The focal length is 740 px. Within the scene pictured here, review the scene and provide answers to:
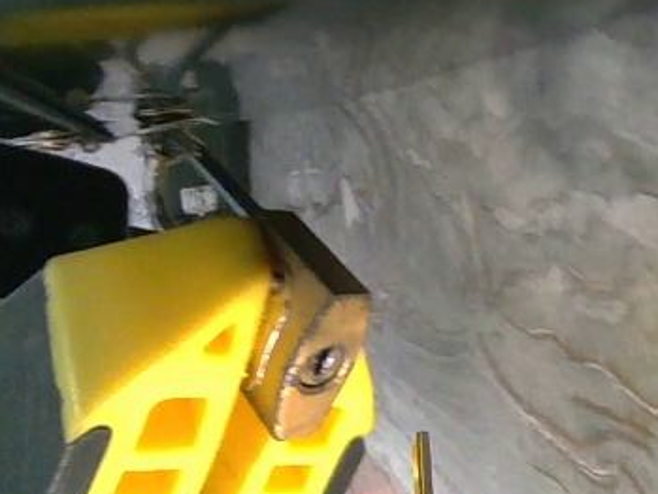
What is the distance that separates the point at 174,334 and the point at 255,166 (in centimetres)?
38.1

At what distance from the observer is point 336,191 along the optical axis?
0.891 feet

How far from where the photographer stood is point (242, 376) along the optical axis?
0.124m

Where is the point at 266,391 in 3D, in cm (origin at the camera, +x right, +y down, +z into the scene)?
(-1.0, 2.4, 12.3)

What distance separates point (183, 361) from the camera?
115 millimetres

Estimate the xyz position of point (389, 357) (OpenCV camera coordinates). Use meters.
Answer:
(0.020, 0.036, 0.241)

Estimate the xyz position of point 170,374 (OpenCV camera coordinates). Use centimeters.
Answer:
(-2.4, 2.0, 11.5)

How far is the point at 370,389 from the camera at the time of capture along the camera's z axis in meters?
0.141

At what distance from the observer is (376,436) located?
28.4cm

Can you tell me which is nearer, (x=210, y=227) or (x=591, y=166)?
(x=591, y=166)

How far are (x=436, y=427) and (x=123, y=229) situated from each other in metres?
0.105

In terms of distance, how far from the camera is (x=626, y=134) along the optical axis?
0.094 m

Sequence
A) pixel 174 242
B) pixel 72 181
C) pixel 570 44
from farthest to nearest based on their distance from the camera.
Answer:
pixel 72 181, pixel 174 242, pixel 570 44

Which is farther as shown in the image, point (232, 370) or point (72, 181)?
point (72, 181)

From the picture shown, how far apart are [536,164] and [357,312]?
0.039m

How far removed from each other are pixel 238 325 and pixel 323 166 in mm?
174

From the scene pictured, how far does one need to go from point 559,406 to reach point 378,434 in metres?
0.160

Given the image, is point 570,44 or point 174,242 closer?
point 570,44

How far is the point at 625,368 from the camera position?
0.104 m

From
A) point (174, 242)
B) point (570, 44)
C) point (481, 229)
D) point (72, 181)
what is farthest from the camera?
point (72, 181)

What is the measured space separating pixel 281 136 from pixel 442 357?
0.204 meters

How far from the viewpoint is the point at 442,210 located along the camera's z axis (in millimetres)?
168

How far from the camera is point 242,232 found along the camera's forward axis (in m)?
0.125
